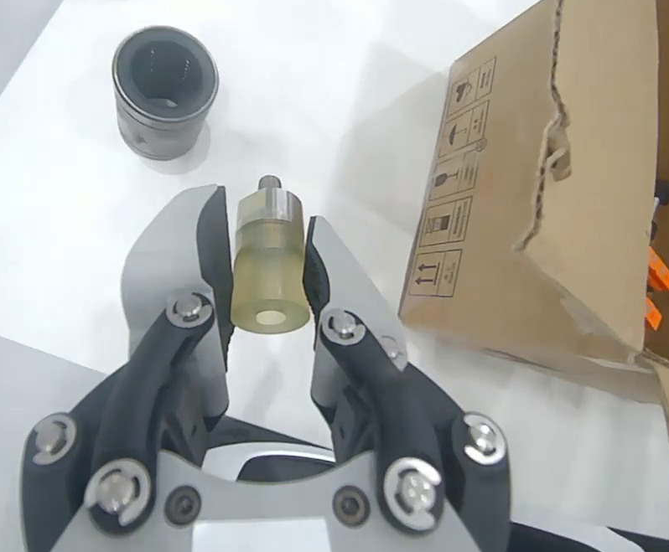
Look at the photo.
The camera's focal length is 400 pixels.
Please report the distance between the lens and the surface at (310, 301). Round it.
That's 0.12 m.
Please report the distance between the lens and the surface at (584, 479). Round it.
That's 0.41 m.
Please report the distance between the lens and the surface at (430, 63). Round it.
That's 0.34 m.
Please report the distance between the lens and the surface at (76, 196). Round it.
That's 0.22 m.
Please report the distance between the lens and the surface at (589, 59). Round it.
That's 0.12 m.
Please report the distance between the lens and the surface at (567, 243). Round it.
That's 0.11 m.
